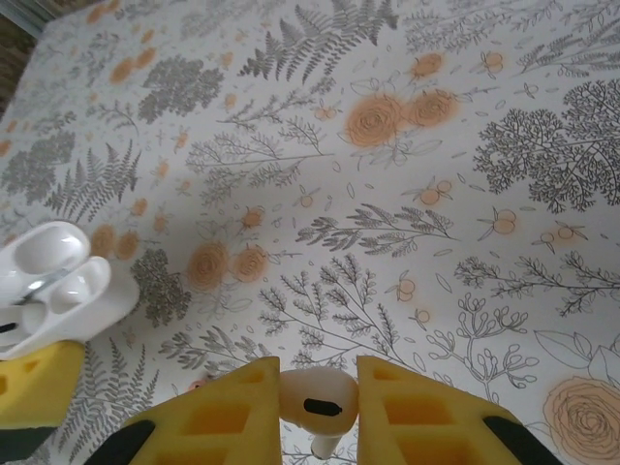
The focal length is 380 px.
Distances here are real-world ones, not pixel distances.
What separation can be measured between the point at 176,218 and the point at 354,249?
0.175 metres

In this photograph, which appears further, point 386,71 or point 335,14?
point 335,14

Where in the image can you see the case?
(53, 280)

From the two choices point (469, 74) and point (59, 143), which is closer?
point (469, 74)

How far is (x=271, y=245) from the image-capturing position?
28.6 centimetres

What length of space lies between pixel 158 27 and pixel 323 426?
529 mm

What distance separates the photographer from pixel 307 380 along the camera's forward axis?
0.287 feet

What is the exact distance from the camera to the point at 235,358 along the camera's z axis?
0.267 meters

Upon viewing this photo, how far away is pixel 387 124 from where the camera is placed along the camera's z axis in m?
0.276

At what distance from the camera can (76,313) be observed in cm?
15.4

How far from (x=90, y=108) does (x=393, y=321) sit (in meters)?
0.467

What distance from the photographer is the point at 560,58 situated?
0.777ft

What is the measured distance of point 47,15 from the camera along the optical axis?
26.79 inches

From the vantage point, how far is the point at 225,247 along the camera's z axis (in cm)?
30.5

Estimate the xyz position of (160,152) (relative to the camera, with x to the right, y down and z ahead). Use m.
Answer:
(-0.155, -0.081, 0.384)

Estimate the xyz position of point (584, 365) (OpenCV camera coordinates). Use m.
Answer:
(0.132, 0.065, 0.182)

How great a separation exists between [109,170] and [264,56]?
8.26 inches

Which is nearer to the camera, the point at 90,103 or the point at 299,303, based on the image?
the point at 299,303
